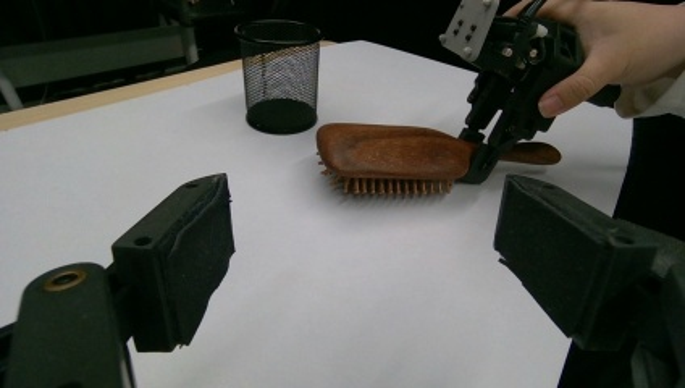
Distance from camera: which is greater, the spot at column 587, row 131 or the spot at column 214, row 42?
the spot at column 214, row 42
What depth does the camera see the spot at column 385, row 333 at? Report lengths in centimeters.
21.0cm
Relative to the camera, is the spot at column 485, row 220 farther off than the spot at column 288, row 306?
yes
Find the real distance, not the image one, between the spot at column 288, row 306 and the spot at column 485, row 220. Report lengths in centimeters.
18.2cm
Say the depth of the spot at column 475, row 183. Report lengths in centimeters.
33.5cm
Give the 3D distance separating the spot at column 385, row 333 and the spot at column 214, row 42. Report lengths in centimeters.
244.1cm
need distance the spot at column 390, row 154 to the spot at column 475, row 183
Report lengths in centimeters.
9.8cm
